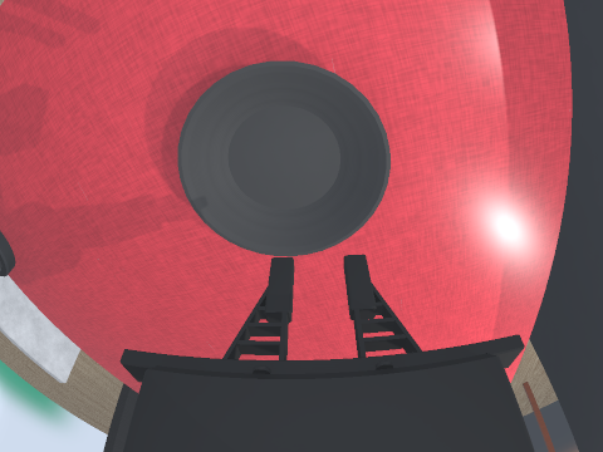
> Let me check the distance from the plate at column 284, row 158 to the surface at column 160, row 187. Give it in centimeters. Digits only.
10.7
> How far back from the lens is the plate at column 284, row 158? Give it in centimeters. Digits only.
21.5
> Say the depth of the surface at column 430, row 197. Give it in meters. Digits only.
0.235
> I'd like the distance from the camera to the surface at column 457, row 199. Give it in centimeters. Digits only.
23.5
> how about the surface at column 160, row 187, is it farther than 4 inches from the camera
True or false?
True
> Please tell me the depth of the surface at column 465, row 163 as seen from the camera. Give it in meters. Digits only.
0.216
